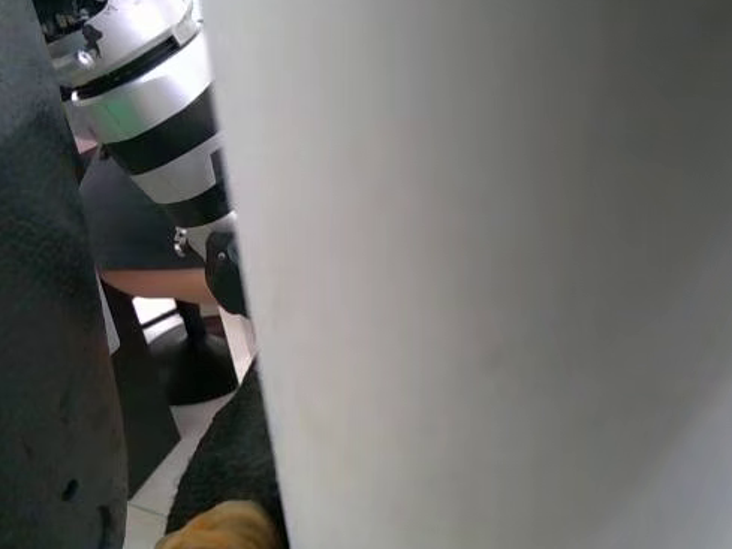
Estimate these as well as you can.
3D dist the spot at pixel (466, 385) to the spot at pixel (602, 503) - 0.8 inches
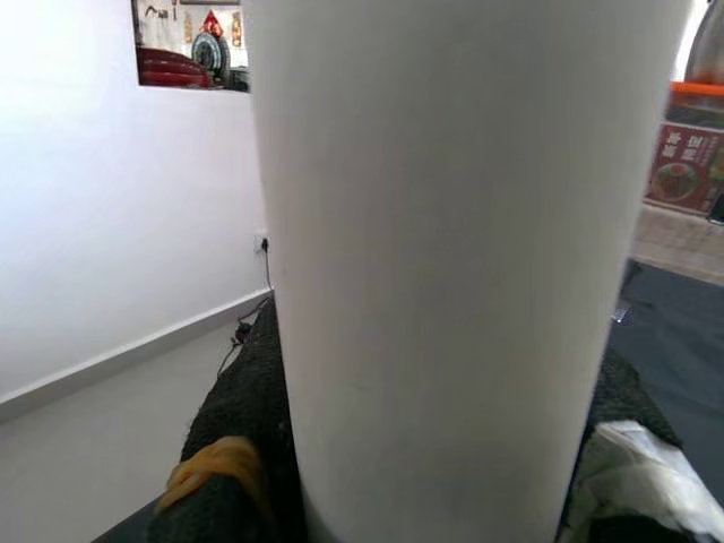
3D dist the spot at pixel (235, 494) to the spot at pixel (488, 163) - 2.1 inches
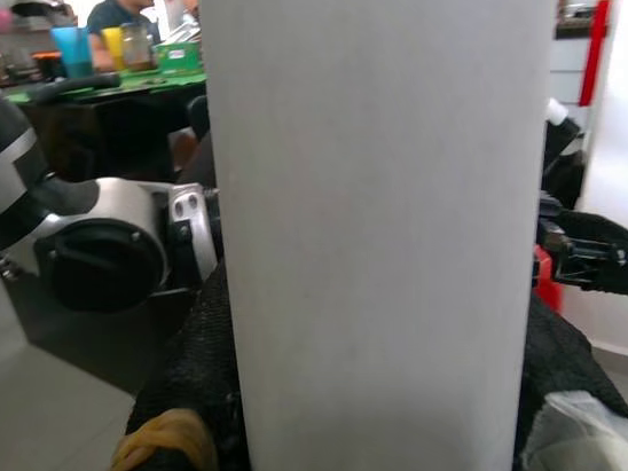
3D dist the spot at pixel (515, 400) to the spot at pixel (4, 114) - 11.2 inches
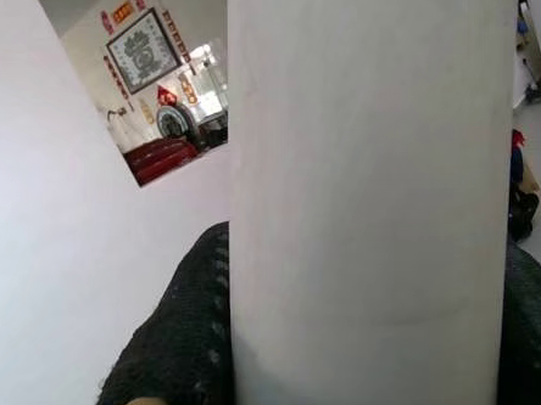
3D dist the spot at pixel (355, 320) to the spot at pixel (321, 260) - 0.3 inches
